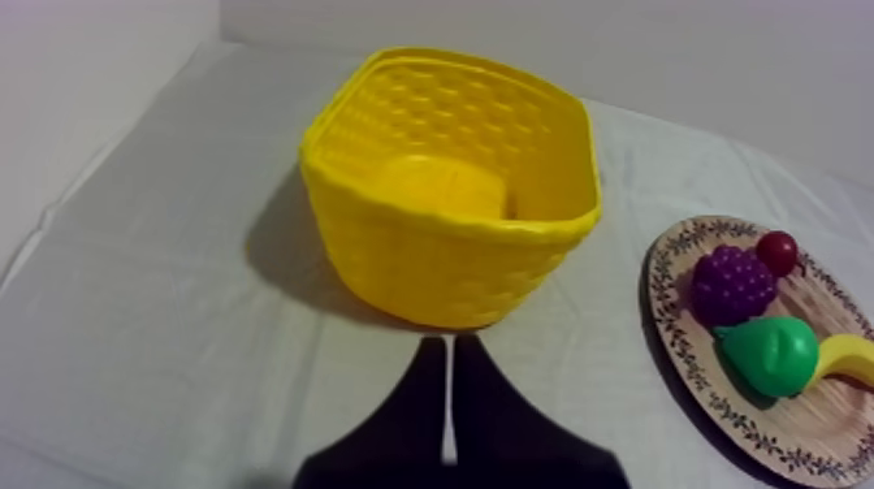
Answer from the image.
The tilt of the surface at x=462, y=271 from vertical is 8°.
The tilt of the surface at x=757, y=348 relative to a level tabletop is 75°.
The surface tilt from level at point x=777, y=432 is 10°.
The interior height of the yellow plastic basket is 4.4 inches.
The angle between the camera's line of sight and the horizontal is 43°.
